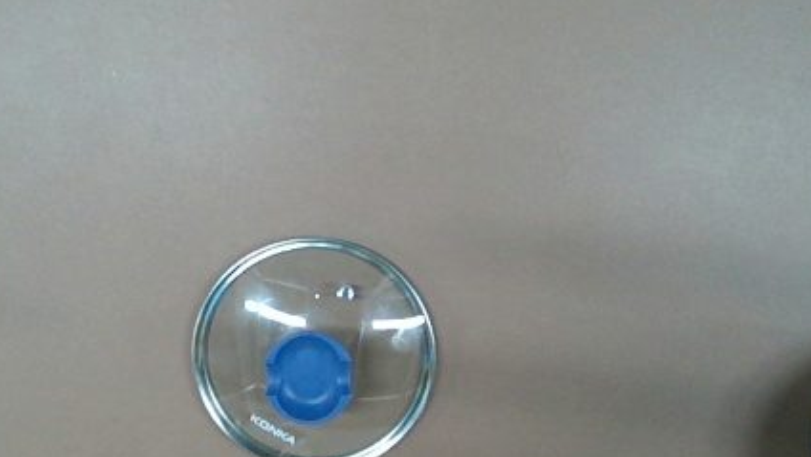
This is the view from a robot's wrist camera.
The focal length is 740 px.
Before I do anything, I need to know how wide the blue knob is.
=> roughly 5.3 centimeters
